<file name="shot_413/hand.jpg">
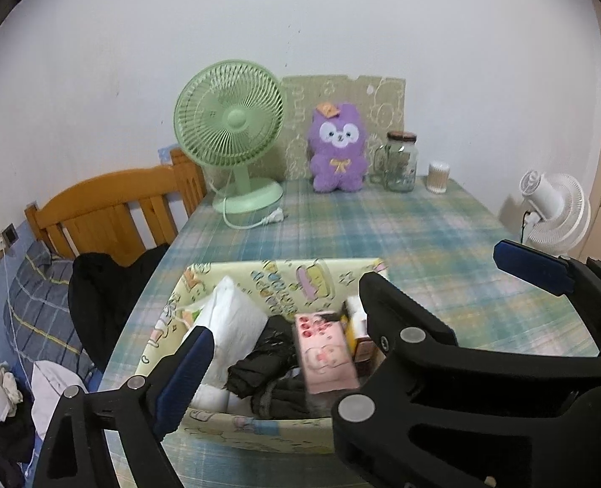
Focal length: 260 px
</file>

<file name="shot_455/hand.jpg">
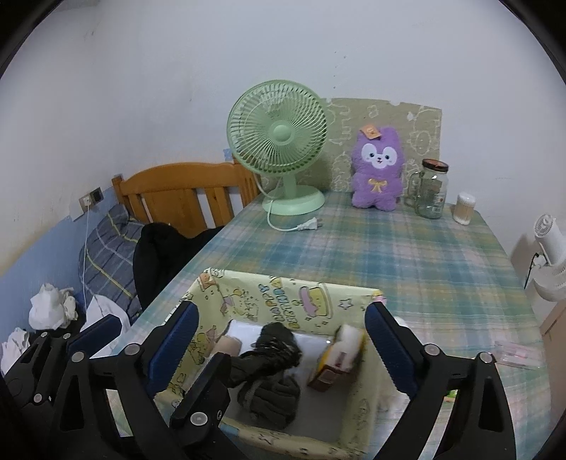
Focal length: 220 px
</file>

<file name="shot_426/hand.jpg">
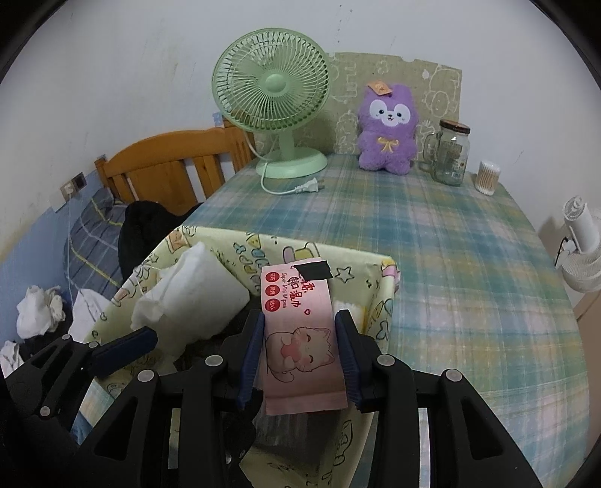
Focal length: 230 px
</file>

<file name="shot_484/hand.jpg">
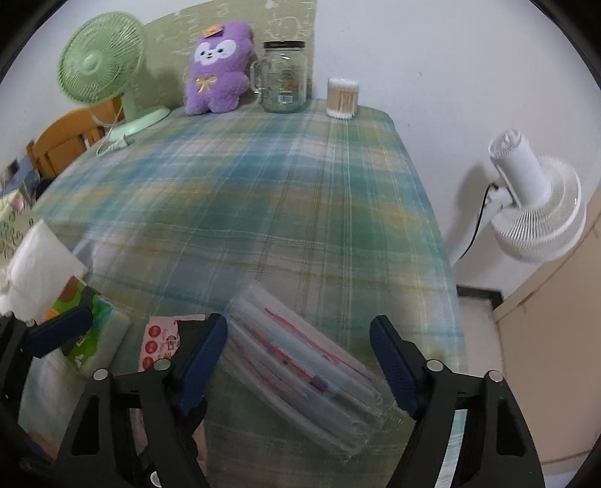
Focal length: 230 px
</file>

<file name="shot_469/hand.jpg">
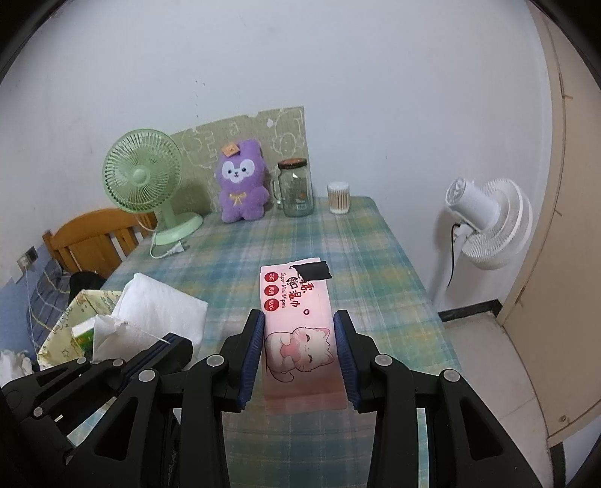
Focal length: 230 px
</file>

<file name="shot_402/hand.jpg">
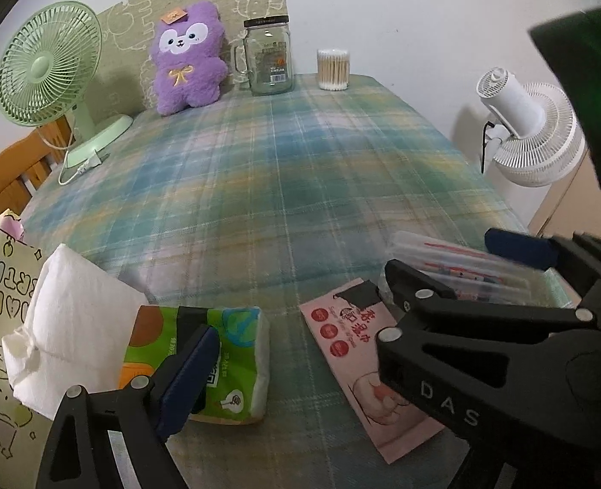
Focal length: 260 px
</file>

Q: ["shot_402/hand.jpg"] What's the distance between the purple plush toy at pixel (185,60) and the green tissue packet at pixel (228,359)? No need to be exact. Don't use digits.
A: Forty-five centimetres
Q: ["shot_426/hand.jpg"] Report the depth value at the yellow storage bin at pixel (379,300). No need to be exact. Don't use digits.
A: Thirteen centimetres
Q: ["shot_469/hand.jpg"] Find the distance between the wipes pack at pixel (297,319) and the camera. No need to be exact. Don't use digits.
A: Twelve centimetres
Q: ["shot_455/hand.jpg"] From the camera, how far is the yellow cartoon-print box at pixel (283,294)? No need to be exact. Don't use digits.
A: Twenty-two centimetres
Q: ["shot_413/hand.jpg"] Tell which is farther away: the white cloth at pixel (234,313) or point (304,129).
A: Point (304,129)
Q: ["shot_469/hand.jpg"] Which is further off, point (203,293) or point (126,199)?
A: Point (126,199)
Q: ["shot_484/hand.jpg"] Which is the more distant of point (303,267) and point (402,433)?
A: Point (303,267)
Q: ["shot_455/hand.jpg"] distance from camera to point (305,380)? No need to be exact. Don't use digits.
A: Twenty-one centimetres
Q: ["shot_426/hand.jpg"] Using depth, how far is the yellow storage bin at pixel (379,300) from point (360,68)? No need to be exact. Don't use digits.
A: Fifty-five centimetres
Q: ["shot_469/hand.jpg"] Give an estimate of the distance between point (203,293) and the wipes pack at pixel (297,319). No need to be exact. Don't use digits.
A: Thirty-one centimetres
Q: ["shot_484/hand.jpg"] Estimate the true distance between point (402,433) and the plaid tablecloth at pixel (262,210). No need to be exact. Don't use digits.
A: Nineteen centimetres
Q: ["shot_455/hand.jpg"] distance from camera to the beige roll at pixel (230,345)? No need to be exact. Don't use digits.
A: Twenty-four centimetres
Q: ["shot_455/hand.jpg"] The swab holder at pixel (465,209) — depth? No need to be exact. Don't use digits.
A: Forty centimetres
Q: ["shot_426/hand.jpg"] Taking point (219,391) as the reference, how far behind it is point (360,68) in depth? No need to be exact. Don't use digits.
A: Thirty-three centimetres
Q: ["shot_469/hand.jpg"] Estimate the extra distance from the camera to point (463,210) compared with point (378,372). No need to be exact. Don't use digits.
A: Forty-three centimetres
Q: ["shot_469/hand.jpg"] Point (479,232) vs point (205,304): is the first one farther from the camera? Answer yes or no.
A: Yes
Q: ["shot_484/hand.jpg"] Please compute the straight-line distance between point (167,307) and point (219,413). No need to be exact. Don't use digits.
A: Seven centimetres
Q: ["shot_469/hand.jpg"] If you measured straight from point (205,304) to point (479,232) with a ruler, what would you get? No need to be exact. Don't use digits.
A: Seventy centimetres
